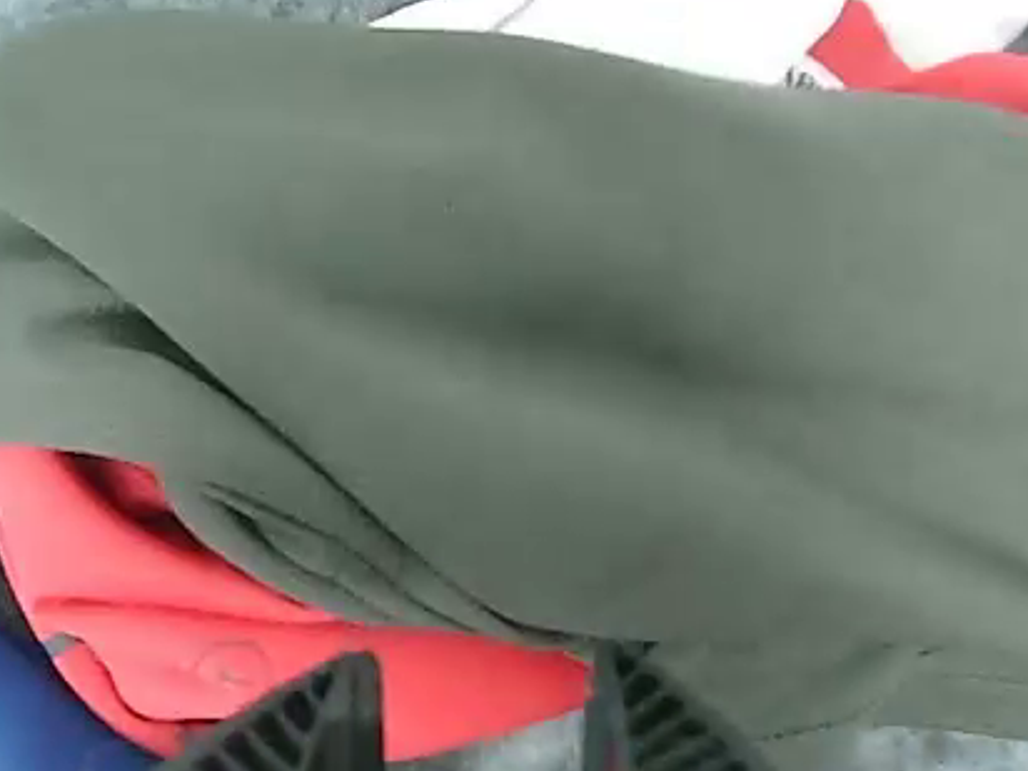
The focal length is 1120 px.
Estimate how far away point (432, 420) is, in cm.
14.0
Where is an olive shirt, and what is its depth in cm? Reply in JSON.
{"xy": [592, 378], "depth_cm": 14.3}
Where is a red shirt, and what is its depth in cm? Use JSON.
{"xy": [245, 627], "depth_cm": 14.8}
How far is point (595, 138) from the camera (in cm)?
13.9
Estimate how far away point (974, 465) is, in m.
0.15
